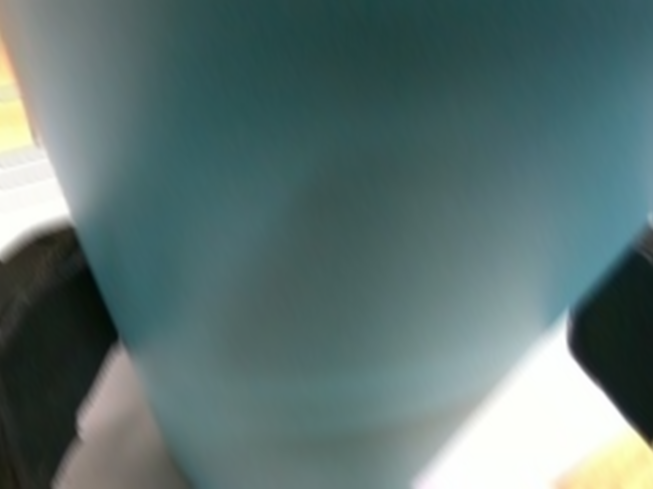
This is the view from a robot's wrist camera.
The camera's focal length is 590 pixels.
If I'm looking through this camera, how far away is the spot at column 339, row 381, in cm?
Its depth is about 6.0 centimetres.
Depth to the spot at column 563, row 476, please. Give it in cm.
13.5 centimetres from the camera.
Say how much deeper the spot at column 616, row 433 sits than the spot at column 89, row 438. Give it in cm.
My estimate is 2.0 centimetres.
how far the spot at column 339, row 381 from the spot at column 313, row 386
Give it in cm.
Looks like 0.3 centimetres.
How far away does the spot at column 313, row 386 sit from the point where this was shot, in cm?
Approximately 6.1 centimetres.
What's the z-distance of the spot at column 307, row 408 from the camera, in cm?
About 6.5 centimetres.
